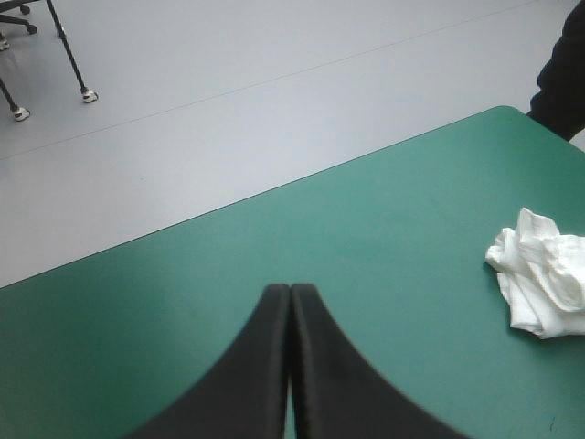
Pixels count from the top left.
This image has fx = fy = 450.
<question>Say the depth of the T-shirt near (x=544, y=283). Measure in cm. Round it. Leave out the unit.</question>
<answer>61</answer>
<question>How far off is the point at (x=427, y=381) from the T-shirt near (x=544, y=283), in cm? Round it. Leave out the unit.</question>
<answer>21</answer>
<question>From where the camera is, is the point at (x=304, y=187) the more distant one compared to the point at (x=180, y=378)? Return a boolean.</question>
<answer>true</answer>
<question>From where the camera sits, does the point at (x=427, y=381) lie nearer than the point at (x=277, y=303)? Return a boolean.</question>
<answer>false</answer>
